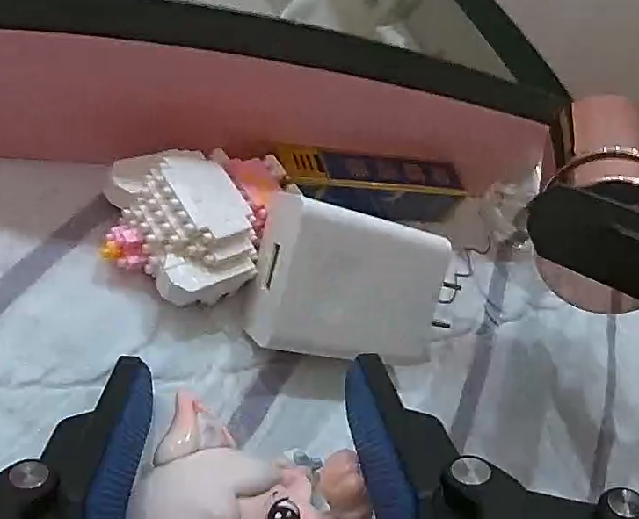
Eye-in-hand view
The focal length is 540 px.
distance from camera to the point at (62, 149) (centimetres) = 14.5
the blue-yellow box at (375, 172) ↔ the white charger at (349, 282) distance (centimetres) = 5.9
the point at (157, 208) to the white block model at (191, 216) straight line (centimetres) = 1.0
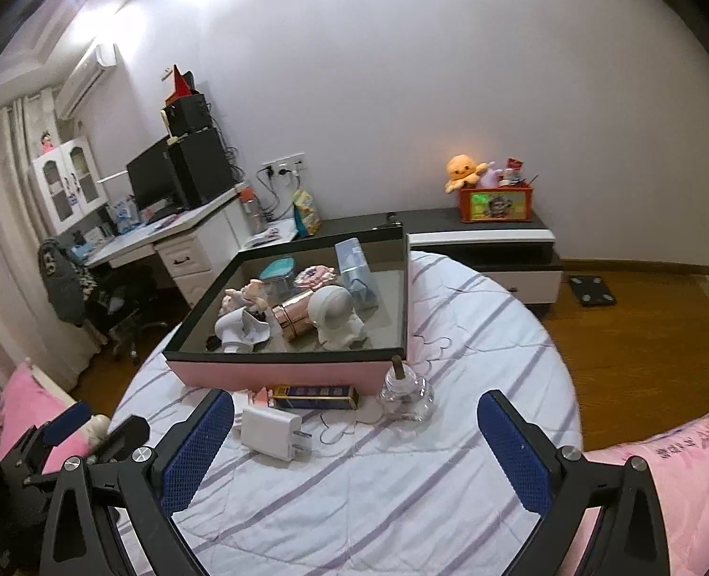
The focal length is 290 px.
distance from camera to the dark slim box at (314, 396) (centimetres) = 25.0
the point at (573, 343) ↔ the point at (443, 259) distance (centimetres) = 104.5
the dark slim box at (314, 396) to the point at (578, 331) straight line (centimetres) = 132.4
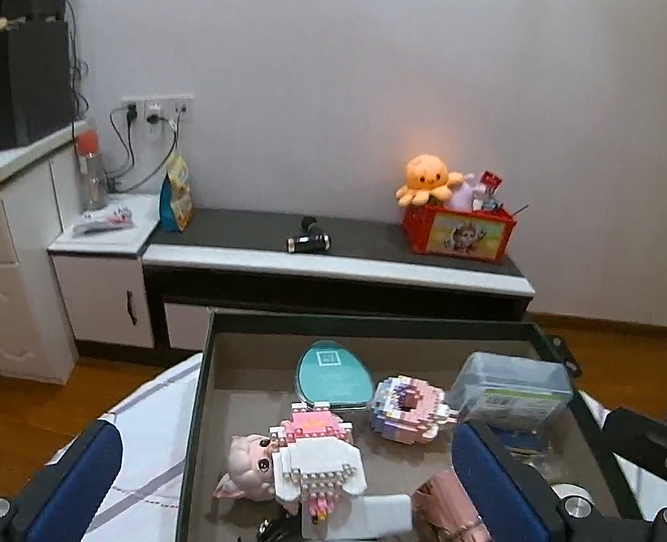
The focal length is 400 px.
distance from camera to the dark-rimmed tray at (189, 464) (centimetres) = 17.7
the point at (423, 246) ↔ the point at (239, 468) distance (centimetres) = 110.6
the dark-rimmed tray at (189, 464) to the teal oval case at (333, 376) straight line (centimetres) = 11.8
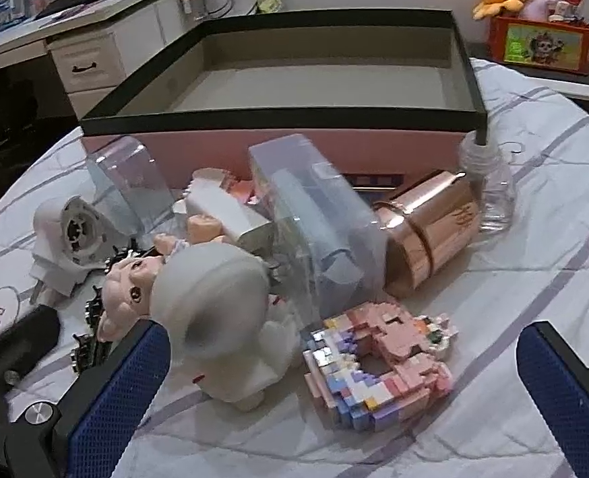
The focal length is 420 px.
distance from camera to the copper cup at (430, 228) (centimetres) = 18.1
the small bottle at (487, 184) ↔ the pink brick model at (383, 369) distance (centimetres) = 11.3
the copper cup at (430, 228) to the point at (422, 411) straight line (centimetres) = 8.1
